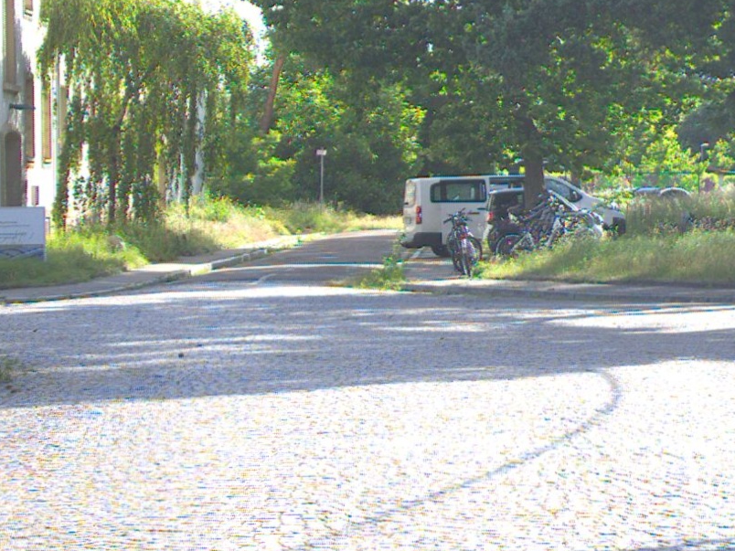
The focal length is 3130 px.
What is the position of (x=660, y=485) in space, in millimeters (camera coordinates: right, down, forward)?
(1485, 1060, 15846)

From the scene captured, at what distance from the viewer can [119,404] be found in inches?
873

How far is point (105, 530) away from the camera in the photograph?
13895 millimetres

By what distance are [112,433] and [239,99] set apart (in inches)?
2124

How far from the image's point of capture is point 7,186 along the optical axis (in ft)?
221

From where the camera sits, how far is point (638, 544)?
43.5ft

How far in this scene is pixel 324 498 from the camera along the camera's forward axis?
49.3 feet

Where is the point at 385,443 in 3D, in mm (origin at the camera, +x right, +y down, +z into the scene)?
(104, 970, 18202)

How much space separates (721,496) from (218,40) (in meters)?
58.9

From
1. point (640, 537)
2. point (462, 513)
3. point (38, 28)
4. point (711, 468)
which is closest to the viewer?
point (640, 537)

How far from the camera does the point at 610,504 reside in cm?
1500

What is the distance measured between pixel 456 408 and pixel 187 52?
54069 mm

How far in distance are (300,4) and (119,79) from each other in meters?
13.8

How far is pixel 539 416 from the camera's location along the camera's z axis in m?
20.2

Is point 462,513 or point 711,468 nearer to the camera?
point 462,513

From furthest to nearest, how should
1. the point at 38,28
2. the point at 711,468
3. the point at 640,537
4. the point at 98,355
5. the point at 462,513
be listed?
the point at 38,28 > the point at 98,355 > the point at 711,468 > the point at 462,513 > the point at 640,537

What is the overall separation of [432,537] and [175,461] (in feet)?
13.6

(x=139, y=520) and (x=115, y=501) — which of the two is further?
(x=115, y=501)

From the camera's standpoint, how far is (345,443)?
720 inches

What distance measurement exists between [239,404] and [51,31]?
174ft

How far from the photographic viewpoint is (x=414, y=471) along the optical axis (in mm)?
16348

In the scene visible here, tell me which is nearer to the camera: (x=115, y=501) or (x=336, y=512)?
(x=336, y=512)

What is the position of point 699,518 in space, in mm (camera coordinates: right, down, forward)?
(1530, 1112, 14385)
